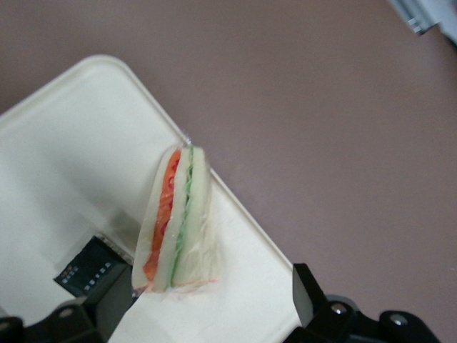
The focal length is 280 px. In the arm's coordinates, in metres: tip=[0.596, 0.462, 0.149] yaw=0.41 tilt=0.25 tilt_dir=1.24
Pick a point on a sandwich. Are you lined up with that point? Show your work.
Sandwich: pixel (175, 224)
Where the gripper would land: (201, 229)
Offset right in the picture: about -0.026 m
Offset up in the picture: about 0.008 m
Picture right, in the arm's axes = (cos(yaw), sin(yaw)) = (cos(0.41), sin(0.41)) = (0.917, 0.399)
Picture up, in the arm's axes = (-sin(yaw), cos(yaw)) = (-0.399, 0.917)
Move = offset right * picture right + offset up * picture up = -0.026 * (0.917, 0.399) + 0.008 * (-0.399, 0.917) = (-0.027, -0.003) m
Goal = tip + move = (0.596, 0.462) + (-0.027, -0.003) = (0.569, 0.459) m
Distance to move = sqrt((-0.027)^2 + (-0.003)^2) = 0.027 m
Lined up (within 0.02 m)? 0.027 >= 0.02, so no
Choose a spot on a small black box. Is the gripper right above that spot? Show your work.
Small black box: pixel (89, 268)
Where the gripper would land: (201, 229)
Offset right in the picture: about -0.108 m
Offset up in the picture: about -0.031 m
Picture right, in the arm's axes = (cos(yaw), sin(yaw)) = (cos(0.41), sin(0.41)) = (0.917, 0.399)
Picture up, in the arm's axes = (-sin(yaw), cos(yaw)) = (-0.399, 0.917)
Move = offset right * picture right + offset up * picture up = -0.108 * (0.917, 0.399) + (-0.031) * (-0.399, 0.917) = (-0.087, -0.072) m
Goal = tip + move = (0.596, 0.462) + (-0.087, -0.072) = (0.509, 0.390) m
Distance to move = sqrt((-0.087)^2 + (-0.072)^2) = 0.113 m
Lined up (within 0.02 m)? 0.113 >= 0.02, so no
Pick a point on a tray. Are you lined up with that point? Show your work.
Tray: pixel (63, 143)
Where the gripper would land: (201, 229)
Offset right in the picture: about -0.143 m
Offset up in the picture: about 0.094 m
Picture right, in the arm's axes = (cos(yaw), sin(yaw)) = (cos(0.41), sin(0.41)) = (0.917, 0.399)
Picture up, in the arm's axes = (-sin(yaw), cos(yaw)) = (-0.399, 0.917)
Move = offset right * picture right + offset up * picture up = -0.143 * (0.917, 0.399) + 0.094 * (-0.399, 0.917) = (-0.169, 0.029) m
Goal = tip + move = (0.596, 0.462) + (-0.169, 0.029) = (0.427, 0.491) m
Distance to move = sqrt((-0.169)^2 + 0.029^2) = 0.171 m
Lined up (within 0.02 m)? 0.171 >= 0.02, so no
